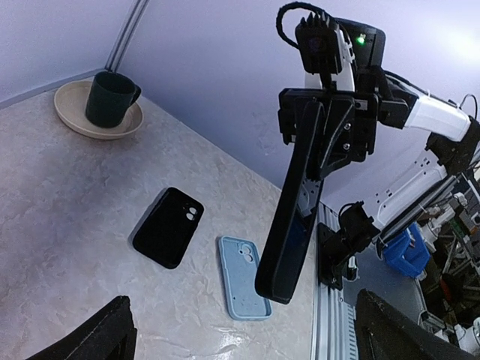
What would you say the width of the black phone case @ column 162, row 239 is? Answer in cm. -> Approximately 7.5 centimeters.
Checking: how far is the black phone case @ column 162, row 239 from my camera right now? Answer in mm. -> Its depth is about 381 millimeters.
